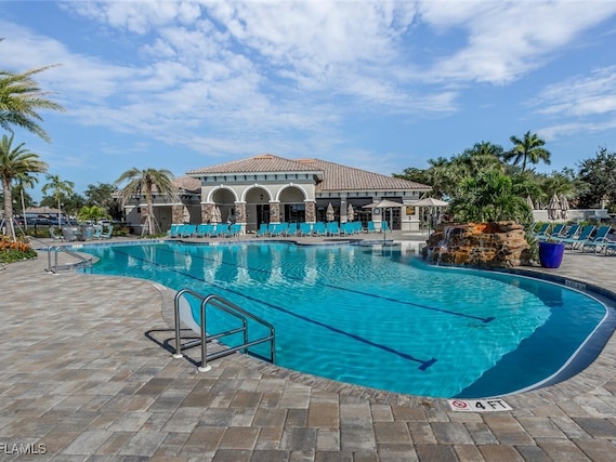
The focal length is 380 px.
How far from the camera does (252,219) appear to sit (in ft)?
94.6

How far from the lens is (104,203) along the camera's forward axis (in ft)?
161

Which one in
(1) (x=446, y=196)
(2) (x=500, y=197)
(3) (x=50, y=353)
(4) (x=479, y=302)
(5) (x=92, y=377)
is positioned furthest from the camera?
(1) (x=446, y=196)

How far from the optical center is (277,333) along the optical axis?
616cm

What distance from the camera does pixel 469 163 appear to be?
31.1 meters

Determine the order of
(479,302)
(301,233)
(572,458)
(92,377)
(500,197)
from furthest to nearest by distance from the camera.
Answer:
(301,233) > (500,197) > (479,302) > (92,377) > (572,458)

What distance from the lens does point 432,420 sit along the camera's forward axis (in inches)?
110

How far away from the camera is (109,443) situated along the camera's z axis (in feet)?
8.62

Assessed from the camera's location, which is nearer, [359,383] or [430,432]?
[430,432]

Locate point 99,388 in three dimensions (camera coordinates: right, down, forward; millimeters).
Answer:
(-1889, 1430, 3456)

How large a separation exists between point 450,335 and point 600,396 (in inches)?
110

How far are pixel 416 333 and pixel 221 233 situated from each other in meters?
20.1

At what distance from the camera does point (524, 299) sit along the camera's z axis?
7.86m

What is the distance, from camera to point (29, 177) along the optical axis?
29.5 metres

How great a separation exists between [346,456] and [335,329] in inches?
155

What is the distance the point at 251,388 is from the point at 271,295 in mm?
5417

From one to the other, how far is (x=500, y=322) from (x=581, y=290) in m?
2.97

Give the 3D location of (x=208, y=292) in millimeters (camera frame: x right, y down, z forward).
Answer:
(-2490, 1544, 9487)

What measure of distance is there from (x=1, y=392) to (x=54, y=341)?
4.72ft

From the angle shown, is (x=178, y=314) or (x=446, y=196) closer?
(x=178, y=314)

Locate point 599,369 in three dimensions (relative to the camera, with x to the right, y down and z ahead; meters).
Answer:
(2.81, 1.34, 3.55)

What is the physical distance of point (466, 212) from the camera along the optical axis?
1282cm

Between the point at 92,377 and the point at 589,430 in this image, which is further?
the point at 92,377
